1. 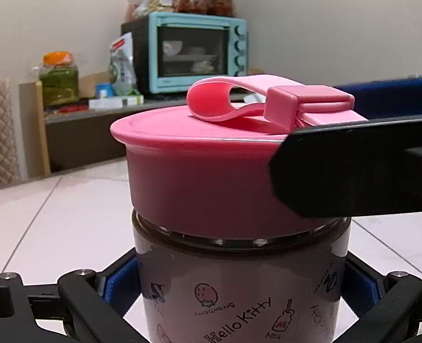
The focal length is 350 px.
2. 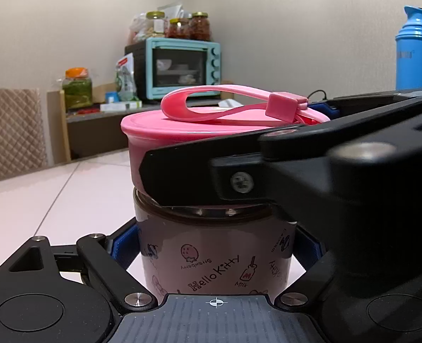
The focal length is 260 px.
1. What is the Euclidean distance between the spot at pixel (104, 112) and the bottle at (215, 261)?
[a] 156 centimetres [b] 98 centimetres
b
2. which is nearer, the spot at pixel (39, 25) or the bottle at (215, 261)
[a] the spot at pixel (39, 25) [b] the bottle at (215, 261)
b
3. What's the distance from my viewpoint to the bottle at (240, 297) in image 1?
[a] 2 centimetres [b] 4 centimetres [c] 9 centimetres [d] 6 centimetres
c
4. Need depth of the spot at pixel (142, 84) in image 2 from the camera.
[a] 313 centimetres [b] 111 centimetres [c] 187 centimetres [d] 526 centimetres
b
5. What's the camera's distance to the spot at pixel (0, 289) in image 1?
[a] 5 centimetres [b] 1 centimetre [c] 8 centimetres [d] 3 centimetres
c
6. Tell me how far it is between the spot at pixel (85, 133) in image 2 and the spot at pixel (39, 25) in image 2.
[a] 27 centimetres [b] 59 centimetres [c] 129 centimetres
b
